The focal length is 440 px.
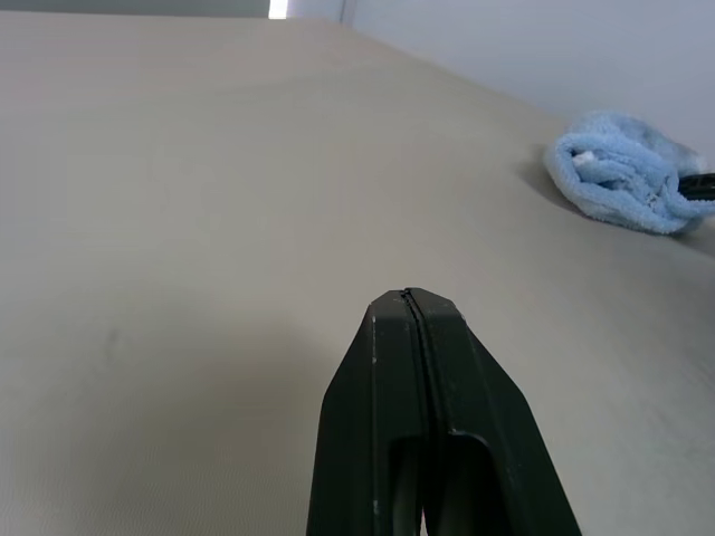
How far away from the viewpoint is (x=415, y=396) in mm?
61

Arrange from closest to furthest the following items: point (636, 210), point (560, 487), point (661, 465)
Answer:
point (560, 487), point (661, 465), point (636, 210)

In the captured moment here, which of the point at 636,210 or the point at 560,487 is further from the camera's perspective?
the point at 636,210

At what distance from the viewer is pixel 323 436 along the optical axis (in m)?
0.062

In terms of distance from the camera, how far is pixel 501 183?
1.182 feet

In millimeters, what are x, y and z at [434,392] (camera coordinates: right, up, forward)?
(11, -17, 62)

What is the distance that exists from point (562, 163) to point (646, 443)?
0.238 meters

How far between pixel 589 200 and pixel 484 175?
0.276 ft

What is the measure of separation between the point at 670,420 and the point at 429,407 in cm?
20.2

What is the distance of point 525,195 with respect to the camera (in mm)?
354

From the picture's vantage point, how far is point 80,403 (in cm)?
13.9

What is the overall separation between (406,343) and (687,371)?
24.1 centimetres

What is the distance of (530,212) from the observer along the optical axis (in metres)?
0.333

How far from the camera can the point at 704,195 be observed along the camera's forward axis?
0.346 m

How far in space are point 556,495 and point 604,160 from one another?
359mm

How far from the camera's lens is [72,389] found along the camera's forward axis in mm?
142

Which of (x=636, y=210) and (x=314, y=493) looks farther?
(x=636, y=210)

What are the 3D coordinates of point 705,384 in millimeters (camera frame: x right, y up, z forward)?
(184, -61, 230)

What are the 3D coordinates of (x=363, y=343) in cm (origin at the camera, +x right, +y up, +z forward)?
(0.1, -1.2, 7.2)

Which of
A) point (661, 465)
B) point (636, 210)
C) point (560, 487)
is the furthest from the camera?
point (636, 210)

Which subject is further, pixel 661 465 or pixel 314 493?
pixel 661 465

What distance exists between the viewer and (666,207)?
0.351m
